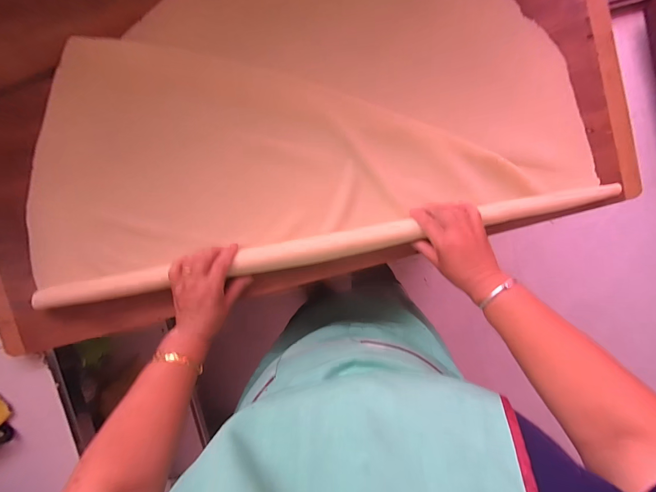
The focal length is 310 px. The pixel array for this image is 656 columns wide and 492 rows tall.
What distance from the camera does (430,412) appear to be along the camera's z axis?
209 millimetres

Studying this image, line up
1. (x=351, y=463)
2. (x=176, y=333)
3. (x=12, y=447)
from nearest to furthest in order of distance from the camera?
(x=351, y=463) < (x=176, y=333) < (x=12, y=447)

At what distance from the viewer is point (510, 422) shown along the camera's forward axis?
19.3cm

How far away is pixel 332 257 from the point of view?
0.45 m

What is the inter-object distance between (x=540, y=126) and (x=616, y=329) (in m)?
1.31

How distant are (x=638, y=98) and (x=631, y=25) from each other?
0.878ft

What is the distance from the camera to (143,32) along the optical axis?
45.6cm

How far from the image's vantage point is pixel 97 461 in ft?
0.96

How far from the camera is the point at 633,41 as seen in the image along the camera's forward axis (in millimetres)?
1174

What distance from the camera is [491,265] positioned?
1.353 ft

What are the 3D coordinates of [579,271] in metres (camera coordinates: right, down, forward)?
(1.061, 0.109, 1.315)

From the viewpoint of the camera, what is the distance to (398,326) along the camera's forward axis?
0.57 meters

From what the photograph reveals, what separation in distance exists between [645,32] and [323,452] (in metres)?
1.75

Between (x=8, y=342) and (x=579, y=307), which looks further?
(x=579, y=307)

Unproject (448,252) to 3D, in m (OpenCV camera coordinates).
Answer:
(0.158, 0.009, 0.408)

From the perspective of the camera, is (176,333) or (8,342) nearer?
(176,333)

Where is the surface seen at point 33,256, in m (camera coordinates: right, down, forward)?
(-0.446, 0.015, 0.472)

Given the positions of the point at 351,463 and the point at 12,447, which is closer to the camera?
the point at 351,463

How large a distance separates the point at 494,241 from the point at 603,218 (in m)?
0.43

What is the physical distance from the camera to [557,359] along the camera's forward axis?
338 mm

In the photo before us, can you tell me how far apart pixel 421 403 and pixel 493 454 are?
0.05m

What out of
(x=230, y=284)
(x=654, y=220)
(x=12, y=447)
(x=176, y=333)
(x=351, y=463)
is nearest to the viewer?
(x=351, y=463)

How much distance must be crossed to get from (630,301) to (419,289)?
94.6 centimetres
